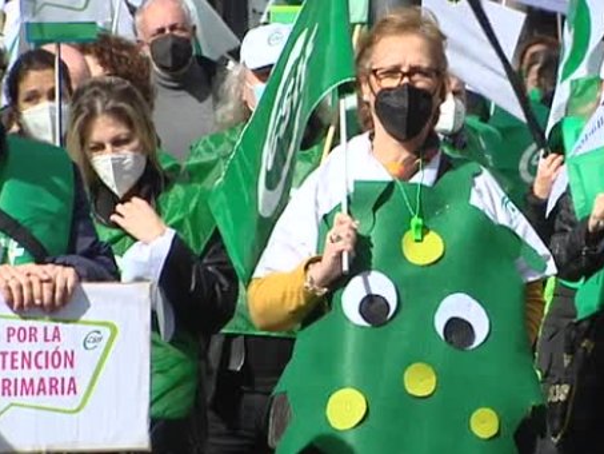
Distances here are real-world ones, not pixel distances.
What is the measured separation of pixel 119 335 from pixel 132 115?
118 inches

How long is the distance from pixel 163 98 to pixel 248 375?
15.3 ft

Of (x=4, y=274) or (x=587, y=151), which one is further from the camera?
(x=587, y=151)

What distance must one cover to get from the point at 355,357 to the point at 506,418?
1.51 feet

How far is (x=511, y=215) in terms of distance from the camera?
14.1m

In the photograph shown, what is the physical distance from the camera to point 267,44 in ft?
60.6

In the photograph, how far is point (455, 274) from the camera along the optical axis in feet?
45.3

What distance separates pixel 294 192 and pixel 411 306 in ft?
4.58

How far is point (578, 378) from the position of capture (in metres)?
16.4

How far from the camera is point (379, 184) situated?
1401 centimetres

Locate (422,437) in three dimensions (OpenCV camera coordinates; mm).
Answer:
(335, 586, 13717)

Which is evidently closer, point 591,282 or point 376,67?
point 376,67

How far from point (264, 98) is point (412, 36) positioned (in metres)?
0.51

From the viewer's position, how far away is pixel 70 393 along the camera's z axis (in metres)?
13.0

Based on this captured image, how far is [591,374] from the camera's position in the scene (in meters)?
16.4

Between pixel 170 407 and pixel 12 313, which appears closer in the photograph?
pixel 12 313

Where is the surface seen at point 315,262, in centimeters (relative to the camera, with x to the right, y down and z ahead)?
(4, 10, 1370)

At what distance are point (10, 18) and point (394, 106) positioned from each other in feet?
28.4

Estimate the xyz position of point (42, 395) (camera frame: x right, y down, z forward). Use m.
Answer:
(-0.68, 0.44, 12.90)

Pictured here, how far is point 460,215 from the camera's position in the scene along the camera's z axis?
13919 mm

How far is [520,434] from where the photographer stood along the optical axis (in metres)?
13.9
